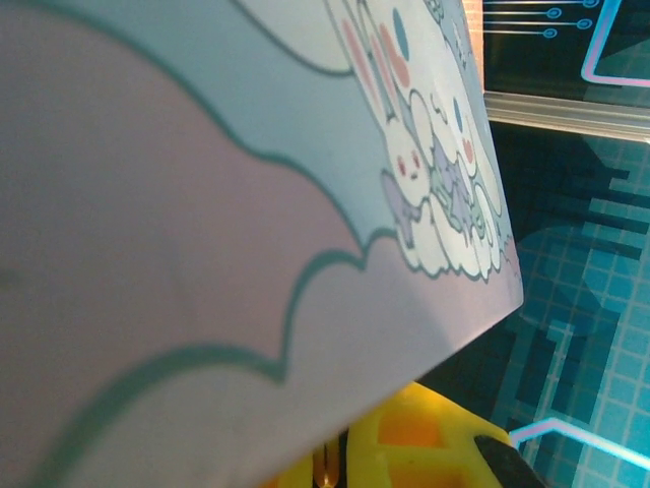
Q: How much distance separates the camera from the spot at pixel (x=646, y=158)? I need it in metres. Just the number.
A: 0.64
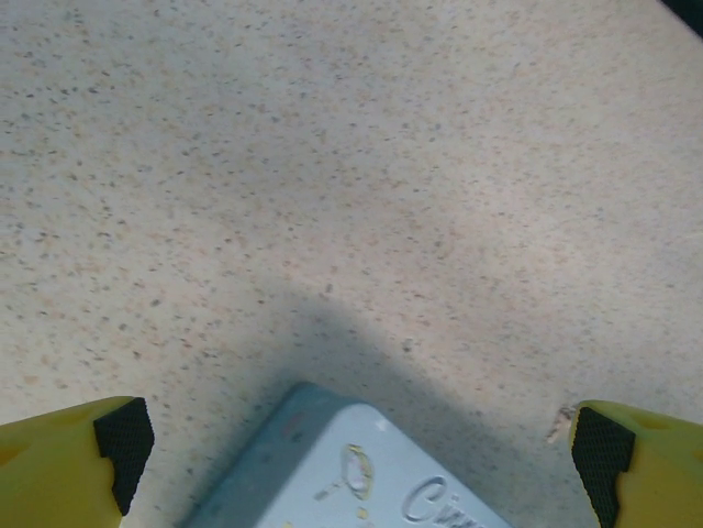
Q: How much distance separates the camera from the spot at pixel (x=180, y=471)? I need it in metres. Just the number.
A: 0.21
